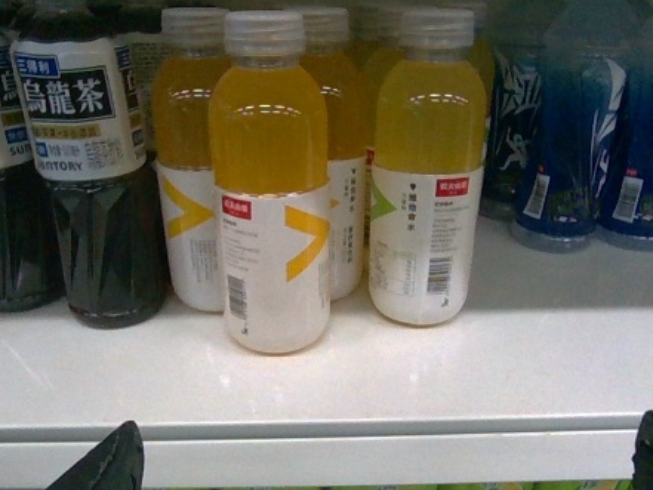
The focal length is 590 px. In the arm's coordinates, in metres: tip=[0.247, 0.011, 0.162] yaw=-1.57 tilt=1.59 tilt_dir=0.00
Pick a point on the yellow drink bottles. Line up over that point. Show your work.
Yellow drink bottles: pixel (273, 187)
Where the gripper would land: below the picture
Offset right in the picture ≈ -0.041 m
Offset up in the picture ≈ 0.215 m
Picture right, in the arm's axes = (cos(yaw), sin(yaw)) = (cos(-1.57), sin(-1.57)) = (0.001, -1.000)
Picture up, in the arm's axes = (-sin(yaw), cos(yaw)) = (1.000, 0.001)
Move = offset right · picture right + offset up · picture up = -0.041 · (0.001, -1.000) + 0.215 · (1.000, 0.001) = (0.215, 0.041) m
Goal = tip + move = (0.247, 0.011) + (0.215, 0.041) = (0.462, 0.052) m
Distance to move = √(0.215² + 0.041²) = 0.219 m
Already lined up (within 0.02 m)? 0.219 ≥ 0.02, so no
